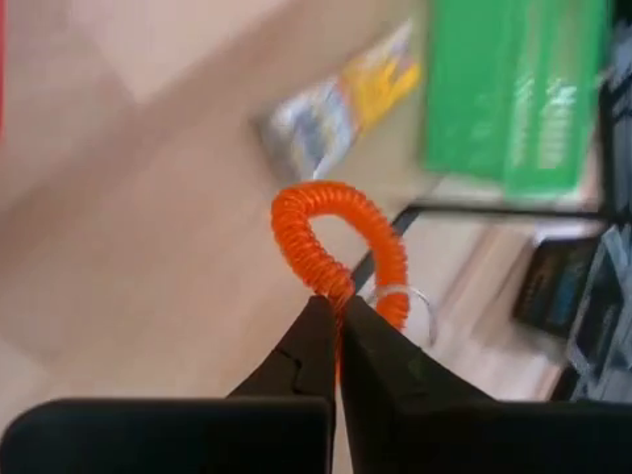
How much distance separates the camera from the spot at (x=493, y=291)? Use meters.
Its depth is about 0.360 m.
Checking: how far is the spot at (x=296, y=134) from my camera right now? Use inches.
I'd estimate 6.5 in.
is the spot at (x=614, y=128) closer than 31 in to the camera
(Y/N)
Y
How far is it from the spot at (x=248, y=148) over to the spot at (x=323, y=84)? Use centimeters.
That's roughly 4.0 cm.
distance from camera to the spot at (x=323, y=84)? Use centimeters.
About 17.3 cm from the camera.
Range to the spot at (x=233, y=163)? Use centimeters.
Roughly 16.9 cm from the viewpoint.
